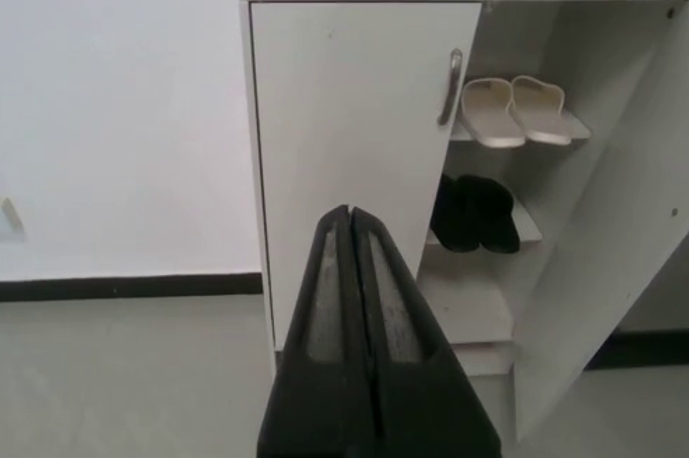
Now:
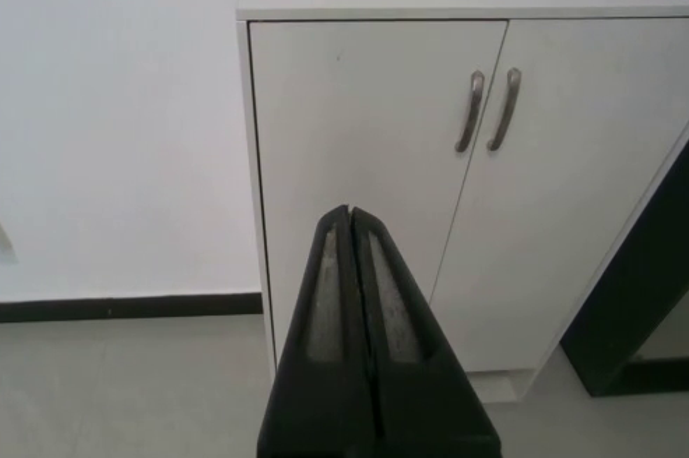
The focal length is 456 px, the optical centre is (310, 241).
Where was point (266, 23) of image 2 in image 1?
[266, 3]
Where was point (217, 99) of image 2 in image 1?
[219, 84]
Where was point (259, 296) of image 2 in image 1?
[259, 276]
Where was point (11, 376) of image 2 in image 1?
[21, 350]
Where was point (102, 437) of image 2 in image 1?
[109, 407]
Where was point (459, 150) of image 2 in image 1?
[440, 123]
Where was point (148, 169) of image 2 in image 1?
[154, 151]
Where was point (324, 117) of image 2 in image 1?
[318, 92]
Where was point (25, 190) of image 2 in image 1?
[37, 171]
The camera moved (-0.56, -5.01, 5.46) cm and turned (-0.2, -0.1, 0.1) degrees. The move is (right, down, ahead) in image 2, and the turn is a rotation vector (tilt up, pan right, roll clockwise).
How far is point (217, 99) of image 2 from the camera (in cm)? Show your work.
Same point in image 1: (219, 84)
Lens distortion: small
Corrected for the turn = (219, 84) rotated by (0.2, 0.1, -0.1) degrees = (219, 82)
Parallax in y = 82 − 99 = -17 px
Pixels from centre = 82 − 241 = -159 px
Depth = (focal length × move down − pixels from centre × move ahead) ÷ parallax = (456 × (-5.01) − (-159) × 5.46) ÷ (-17) = (-2284.56 − (-868.14)) ÷ (-17) = -1416.42 ÷ (-17) = 83.3 cm
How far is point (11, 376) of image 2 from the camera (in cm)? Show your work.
Same point in image 1: (21, 350)
Lens distortion: small
Corrected for the turn = (21, 350) rotated by (0.2, 0.1, -0.1) degrees = (23, 349)
Parallax in y = 349 − 376 = -27 px
Pixels from centre = 349 − 241 = 108 px
Depth = (focal length × move down − pixels from centre × move ahead) ÷ parallax = (456 × (-5.01) − 108 × 5.46) ÷ (-27) = (-2284.56 − 589.68) ÷ (-27) = -2874.24 ÷ (-27) = 106.5 cm
